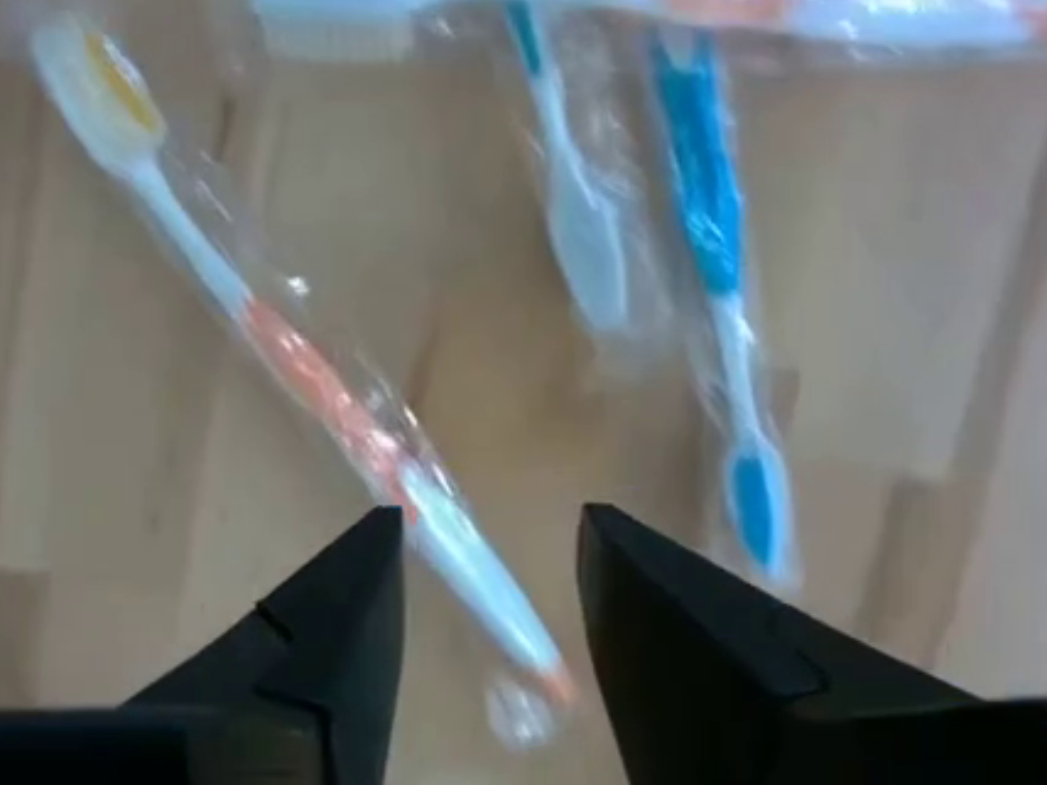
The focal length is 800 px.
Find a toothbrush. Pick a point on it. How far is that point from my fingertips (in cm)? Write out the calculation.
Where the fingertips would meet: at (509, 545), depth ~ 10.9 cm
Toothbrush: at (89, 77), depth ~ 16.5 cm
Forward = object depth - fingertip depth = 16.5 - 10.9 = 5.6 cm
Right of the fingertips ~ -8.2 cm
Down from the fingertips ~ -8.8 cm
Straight-line distance = sqrt(forward**2 + right**2 + down**2) = sqrt(5.6**2 + (-8.2)**2 + (-8.8)**2) = 13.3 cm
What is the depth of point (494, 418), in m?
0.18
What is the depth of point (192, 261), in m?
0.17
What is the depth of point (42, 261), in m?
0.17
